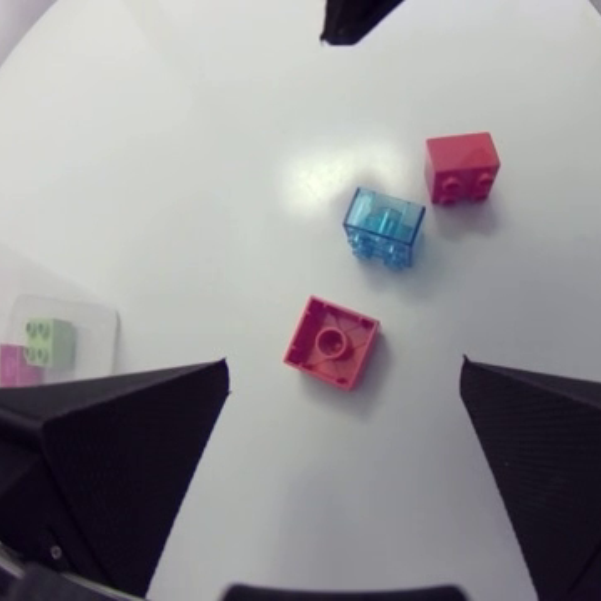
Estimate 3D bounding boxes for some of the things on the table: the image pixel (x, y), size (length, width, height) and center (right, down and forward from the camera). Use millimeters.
1. translucent blue toy block: [384, 227]; [31, 25, 31]; [38, -30, 167] mm
2. red toy block: [458, 167]; [33, 24, 32]; [75, -60, 162] mm
3. red toy block: [333, 344]; [33, 32, 23]; [15, 20, 168] mm

